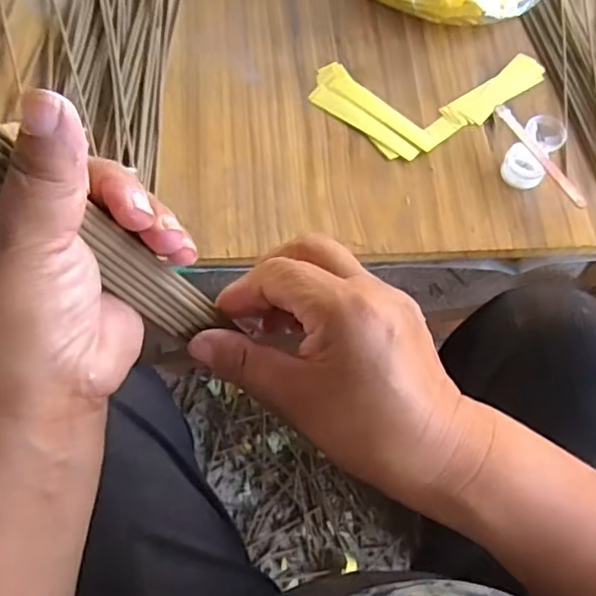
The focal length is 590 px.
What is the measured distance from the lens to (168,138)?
0.51 meters

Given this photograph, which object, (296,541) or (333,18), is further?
(296,541)

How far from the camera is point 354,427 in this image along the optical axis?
8.51 inches

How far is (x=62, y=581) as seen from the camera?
0.816 feet

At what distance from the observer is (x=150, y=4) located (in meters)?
0.58

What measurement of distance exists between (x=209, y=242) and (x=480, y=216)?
22.8cm

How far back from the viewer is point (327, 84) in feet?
1.80

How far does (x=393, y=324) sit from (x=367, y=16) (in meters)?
0.48

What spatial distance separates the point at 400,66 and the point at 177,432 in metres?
0.40

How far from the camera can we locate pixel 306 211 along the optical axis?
489 mm

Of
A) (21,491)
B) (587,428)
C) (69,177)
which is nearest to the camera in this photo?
(69,177)

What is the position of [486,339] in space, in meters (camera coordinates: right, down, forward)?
(0.149, 0.032, 0.448)

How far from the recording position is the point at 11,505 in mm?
217

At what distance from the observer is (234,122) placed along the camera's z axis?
527 millimetres

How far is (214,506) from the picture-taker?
46.4 centimetres

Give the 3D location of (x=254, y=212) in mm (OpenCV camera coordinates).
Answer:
(-34, -71, 487)

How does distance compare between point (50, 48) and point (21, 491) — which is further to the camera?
point (50, 48)

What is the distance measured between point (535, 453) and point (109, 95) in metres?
0.46

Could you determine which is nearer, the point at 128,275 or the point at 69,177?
the point at 69,177

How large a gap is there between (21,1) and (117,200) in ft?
1.56

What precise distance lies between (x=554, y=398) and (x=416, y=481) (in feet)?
0.74

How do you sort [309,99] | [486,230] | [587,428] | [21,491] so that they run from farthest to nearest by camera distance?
1. [309,99]
2. [486,230]
3. [587,428]
4. [21,491]

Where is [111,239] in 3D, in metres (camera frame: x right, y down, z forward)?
(-0.069, -0.022, 0.226)
